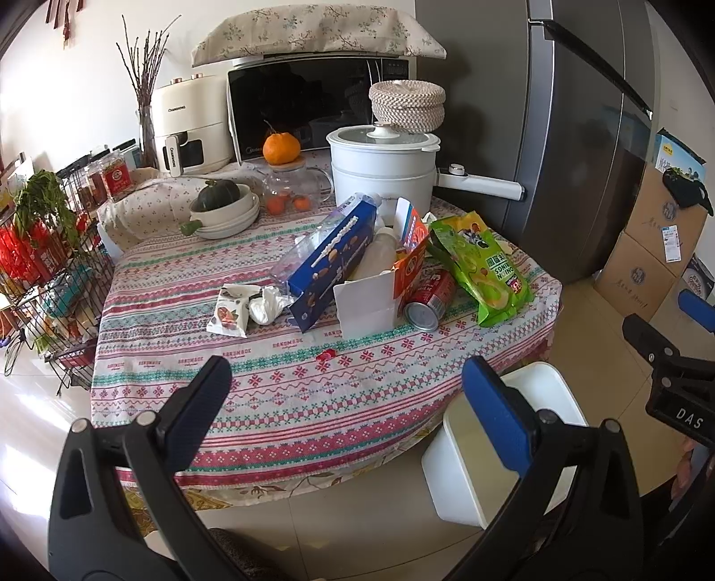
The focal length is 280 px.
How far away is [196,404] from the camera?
78 millimetres

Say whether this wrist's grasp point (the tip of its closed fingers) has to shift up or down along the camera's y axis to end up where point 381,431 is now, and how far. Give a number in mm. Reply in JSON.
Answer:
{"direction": "down", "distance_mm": 128}

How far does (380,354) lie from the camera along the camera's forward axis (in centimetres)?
33.6

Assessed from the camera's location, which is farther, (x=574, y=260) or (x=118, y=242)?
(x=574, y=260)

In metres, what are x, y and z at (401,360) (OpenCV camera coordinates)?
(0.069, 0.098, 0.327)

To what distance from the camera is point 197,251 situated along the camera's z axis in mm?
525

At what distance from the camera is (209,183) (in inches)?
20.81

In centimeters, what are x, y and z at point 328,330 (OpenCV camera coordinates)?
(-2.4, 6.7, 36.8)

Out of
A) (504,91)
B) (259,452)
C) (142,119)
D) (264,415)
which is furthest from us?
(142,119)

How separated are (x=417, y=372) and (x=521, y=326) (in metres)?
0.175

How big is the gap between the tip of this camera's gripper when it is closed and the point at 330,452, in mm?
192

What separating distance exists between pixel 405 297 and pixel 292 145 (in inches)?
15.79

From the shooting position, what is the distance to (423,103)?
1.442ft

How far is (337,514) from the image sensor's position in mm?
394

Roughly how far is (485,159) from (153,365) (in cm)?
83.2

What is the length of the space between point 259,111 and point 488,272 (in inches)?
23.02

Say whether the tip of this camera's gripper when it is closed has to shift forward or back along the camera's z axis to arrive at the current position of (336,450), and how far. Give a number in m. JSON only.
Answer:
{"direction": "forward", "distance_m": 0.123}

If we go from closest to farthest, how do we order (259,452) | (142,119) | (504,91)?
(259,452) < (504,91) < (142,119)

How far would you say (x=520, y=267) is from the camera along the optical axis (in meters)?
0.442

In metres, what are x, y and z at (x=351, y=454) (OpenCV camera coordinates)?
(0.006, 0.188, 0.257)

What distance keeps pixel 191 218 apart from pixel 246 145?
22.0 cm

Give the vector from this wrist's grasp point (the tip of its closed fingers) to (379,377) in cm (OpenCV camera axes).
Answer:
(4.0, 7.9, 18.0)

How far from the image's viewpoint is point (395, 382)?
30.5cm

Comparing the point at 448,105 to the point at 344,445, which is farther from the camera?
the point at 448,105

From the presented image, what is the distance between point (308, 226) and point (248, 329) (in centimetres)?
28.5

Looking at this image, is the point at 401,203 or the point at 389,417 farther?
the point at 401,203

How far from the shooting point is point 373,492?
42.7cm
